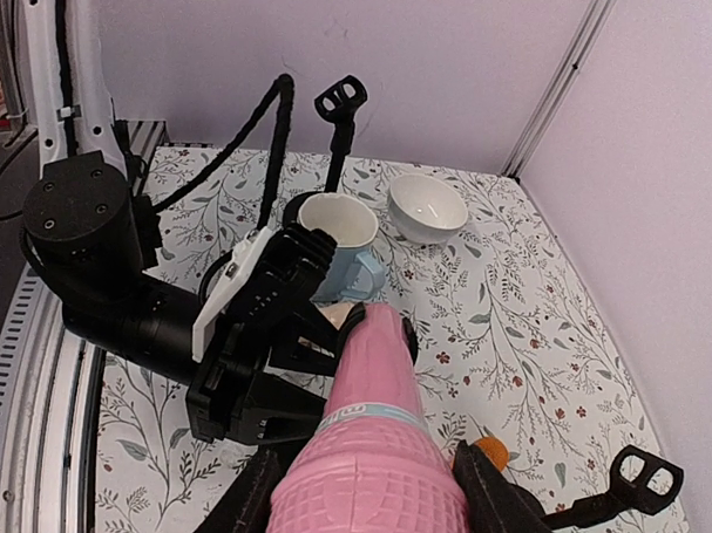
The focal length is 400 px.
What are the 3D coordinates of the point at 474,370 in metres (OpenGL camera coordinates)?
(0.138, -0.122, -0.444)

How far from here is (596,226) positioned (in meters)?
0.618

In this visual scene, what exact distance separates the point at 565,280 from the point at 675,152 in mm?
275

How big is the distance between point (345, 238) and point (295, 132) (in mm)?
373

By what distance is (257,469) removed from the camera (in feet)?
0.268

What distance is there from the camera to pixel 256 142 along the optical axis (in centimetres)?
68.6

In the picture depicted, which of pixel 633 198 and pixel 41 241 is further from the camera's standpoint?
pixel 633 198

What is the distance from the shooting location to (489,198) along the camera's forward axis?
2.232 feet

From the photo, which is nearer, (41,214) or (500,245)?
(41,214)

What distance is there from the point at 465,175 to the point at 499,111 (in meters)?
0.173

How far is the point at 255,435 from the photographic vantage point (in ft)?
0.693

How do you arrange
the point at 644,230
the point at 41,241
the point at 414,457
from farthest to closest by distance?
the point at 644,230 → the point at 41,241 → the point at 414,457

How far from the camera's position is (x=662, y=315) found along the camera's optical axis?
48.0cm

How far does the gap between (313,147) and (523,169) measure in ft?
1.499

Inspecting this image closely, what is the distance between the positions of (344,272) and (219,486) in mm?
242

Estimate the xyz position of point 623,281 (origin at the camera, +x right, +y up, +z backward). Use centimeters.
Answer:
(43.9, -2.6, -55.7)

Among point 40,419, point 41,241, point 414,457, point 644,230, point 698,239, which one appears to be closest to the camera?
point 414,457

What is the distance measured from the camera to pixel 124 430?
0.310 meters

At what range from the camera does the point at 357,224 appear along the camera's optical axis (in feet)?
1.373

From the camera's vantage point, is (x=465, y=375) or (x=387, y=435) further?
(x=465, y=375)

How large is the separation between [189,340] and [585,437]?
46.4 cm

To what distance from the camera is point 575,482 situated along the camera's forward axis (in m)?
0.370

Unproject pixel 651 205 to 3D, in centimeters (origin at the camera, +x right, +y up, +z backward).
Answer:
(46.2, 9.5, -50.2)
